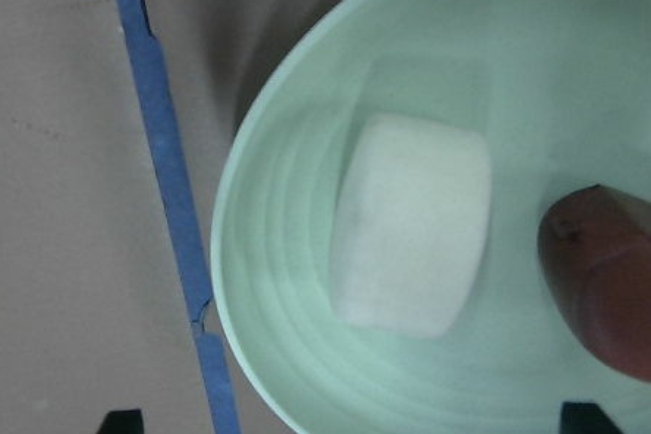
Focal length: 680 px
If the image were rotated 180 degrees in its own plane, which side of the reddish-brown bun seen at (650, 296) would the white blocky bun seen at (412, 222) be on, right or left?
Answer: Right.
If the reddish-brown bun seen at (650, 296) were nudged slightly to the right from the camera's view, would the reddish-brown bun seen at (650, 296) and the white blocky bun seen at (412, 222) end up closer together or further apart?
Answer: Further apart.
